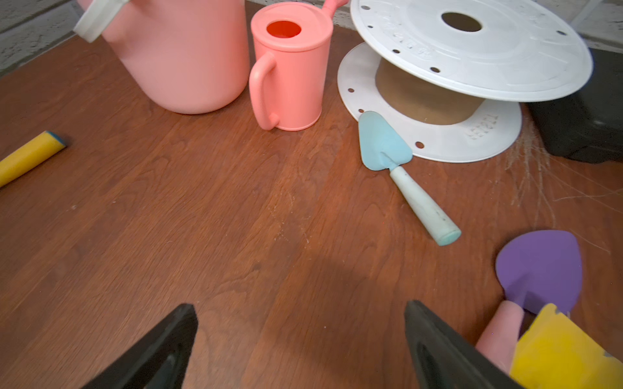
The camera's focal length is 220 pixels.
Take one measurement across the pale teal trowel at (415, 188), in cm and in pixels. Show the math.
Real size ≈ 18.0 cm
Edges: (358, 124), (459, 236)
Apparent size = √((459 − 358)² + (236 − 124)²) = 151 px
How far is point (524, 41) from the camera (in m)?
0.277
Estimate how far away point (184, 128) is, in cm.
32.8
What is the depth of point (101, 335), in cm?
20.6
